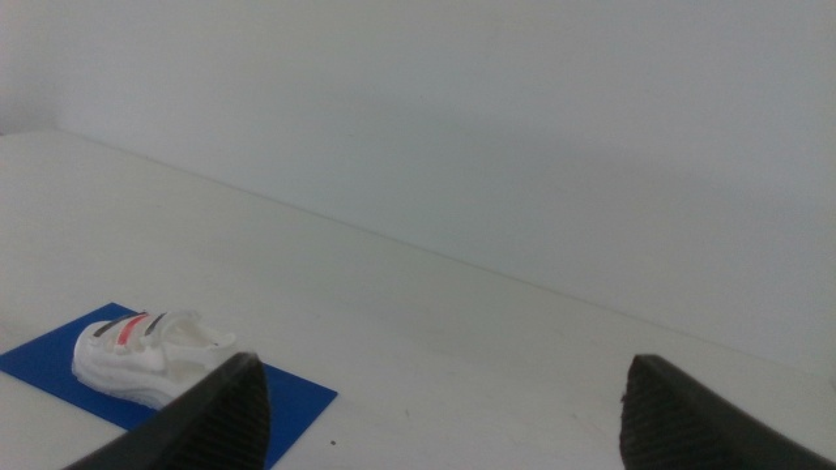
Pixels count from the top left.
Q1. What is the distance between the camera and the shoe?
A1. 14.0 inches

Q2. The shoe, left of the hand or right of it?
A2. left

